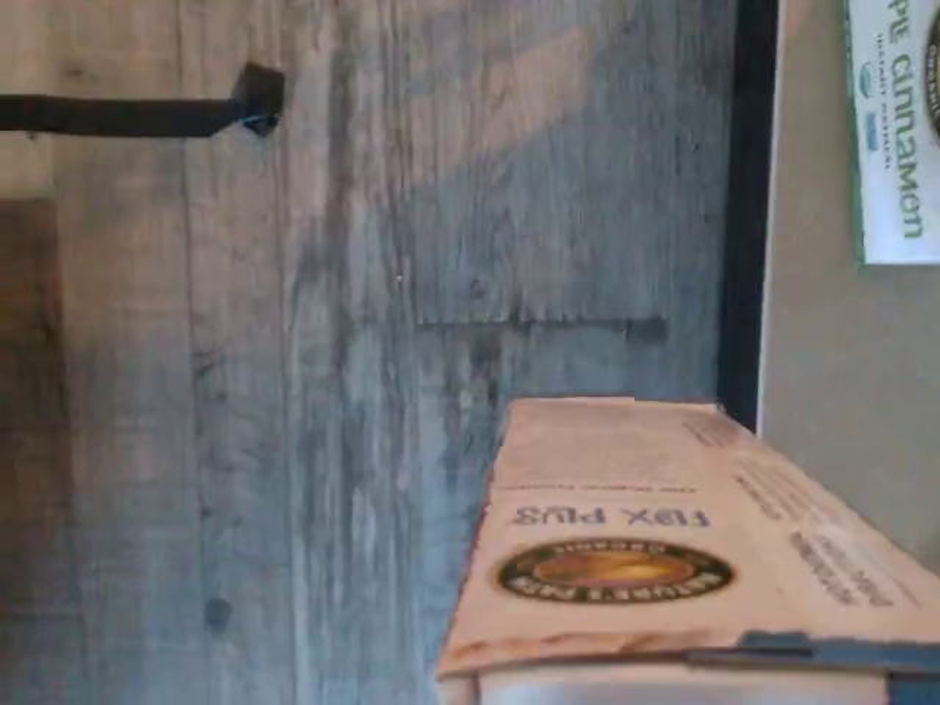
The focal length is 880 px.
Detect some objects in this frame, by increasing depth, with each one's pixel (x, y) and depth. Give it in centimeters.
- white oatmeal box: [893, 46], 32.7 cm
- black metal leg: [256, 103], 45.0 cm

